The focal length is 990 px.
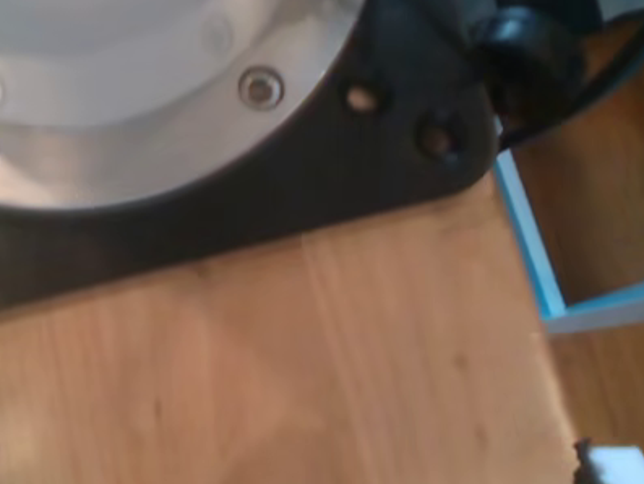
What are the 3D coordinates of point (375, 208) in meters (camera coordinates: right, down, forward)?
(0.011, -0.007, 0.195)

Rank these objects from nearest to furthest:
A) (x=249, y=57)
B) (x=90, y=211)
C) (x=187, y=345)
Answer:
(x=249, y=57)
(x=90, y=211)
(x=187, y=345)

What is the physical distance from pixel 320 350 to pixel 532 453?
0.046 meters

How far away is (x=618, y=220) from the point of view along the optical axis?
960 mm

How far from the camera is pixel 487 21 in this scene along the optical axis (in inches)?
8.11

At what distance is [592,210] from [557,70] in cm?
78.5

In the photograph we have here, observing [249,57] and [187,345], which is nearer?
[249,57]

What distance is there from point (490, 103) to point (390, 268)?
0.132 ft

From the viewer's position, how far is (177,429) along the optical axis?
0.191 metres

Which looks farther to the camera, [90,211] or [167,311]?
[167,311]

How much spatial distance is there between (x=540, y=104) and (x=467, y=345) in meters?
0.053

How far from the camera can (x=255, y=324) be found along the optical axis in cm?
19.5

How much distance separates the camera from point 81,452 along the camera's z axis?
0.188m

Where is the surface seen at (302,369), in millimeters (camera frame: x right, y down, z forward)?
(-4, 25, 195)

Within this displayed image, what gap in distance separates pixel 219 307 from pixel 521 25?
84mm

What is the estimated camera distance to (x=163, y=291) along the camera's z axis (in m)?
0.194

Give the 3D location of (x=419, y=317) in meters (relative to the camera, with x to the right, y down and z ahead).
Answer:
(0.019, 0.015, 0.199)

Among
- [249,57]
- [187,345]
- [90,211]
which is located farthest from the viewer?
[187,345]

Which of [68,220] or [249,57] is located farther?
[68,220]

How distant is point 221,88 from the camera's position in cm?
15.2

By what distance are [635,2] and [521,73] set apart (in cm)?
83.6

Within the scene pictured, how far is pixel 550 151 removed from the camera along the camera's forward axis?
0.962 m

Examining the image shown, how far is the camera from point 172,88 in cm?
13.8
